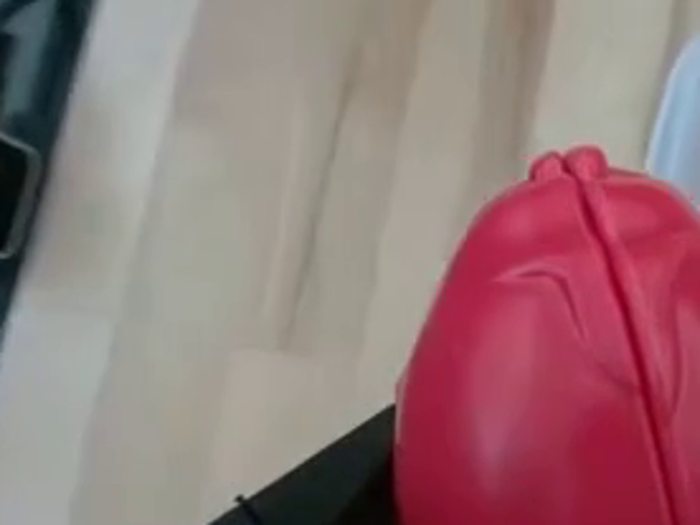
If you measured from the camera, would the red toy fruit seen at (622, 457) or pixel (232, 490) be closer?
red toy fruit seen at (622, 457)
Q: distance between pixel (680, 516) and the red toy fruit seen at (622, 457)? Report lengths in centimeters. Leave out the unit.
0.7
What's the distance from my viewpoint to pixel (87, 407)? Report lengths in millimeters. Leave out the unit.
308
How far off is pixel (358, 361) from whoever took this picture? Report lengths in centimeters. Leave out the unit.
27.7
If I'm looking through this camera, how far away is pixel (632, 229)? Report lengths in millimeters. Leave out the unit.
77
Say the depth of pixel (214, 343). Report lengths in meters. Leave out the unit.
0.298
